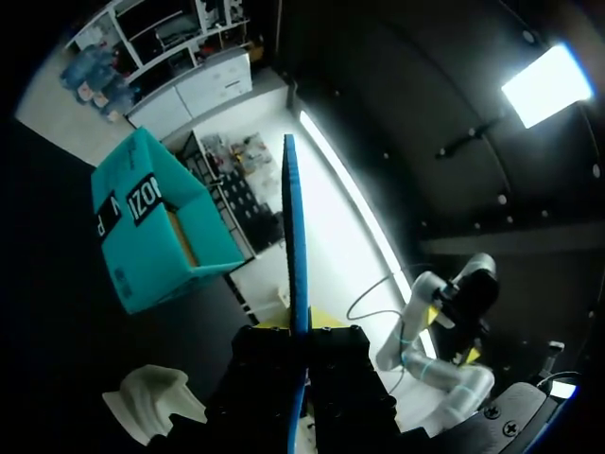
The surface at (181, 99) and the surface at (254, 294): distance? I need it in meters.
It's about 3.113 meters.
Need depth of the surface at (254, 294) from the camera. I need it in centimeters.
Estimated at 291.2 centimeters.
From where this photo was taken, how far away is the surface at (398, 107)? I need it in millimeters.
Close to 2071 millimeters.
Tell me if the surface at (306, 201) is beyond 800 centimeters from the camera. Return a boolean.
false
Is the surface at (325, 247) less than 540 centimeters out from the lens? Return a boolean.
true
